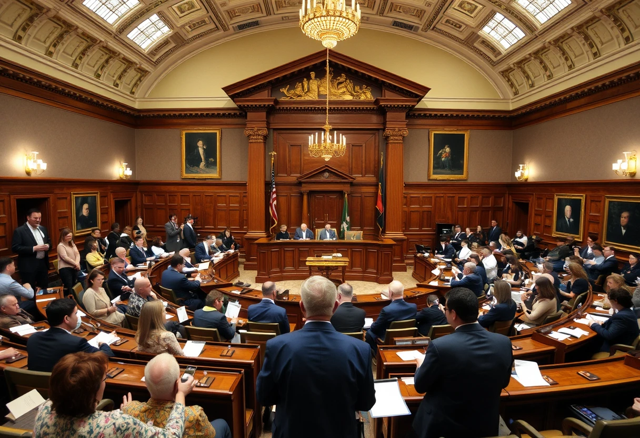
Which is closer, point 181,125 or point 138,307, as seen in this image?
point 138,307

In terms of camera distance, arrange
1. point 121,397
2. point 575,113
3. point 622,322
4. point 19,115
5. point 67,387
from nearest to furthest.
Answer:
point 67,387 < point 121,397 < point 622,322 < point 19,115 < point 575,113

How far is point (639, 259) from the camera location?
7379 millimetres

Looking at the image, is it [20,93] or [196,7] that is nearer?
[20,93]

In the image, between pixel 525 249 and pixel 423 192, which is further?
pixel 423 192

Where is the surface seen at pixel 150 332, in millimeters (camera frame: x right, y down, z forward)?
(-1643, 1106, 3484)

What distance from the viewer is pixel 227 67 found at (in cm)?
1330

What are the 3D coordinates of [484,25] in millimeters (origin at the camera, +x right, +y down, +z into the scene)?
(5216, -6150, 11383)

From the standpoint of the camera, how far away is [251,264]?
12000 millimetres

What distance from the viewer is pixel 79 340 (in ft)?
10.2

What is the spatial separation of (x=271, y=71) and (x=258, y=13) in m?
2.09

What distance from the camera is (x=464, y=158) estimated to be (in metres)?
13.4

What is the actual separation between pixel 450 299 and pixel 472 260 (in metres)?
5.14

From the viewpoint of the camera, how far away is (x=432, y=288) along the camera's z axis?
278 inches

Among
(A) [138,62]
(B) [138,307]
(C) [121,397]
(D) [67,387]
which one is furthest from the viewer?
(A) [138,62]

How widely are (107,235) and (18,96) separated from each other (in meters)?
4.74

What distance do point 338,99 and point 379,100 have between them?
1.44 m

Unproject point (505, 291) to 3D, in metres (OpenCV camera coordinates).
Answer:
(2.33, 0.91, 4.50)

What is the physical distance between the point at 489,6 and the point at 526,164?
17.3 feet

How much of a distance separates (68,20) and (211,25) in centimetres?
463

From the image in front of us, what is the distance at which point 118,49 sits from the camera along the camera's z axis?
1102 cm

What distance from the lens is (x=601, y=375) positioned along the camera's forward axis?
318 centimetres

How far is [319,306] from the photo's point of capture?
6.73 ft
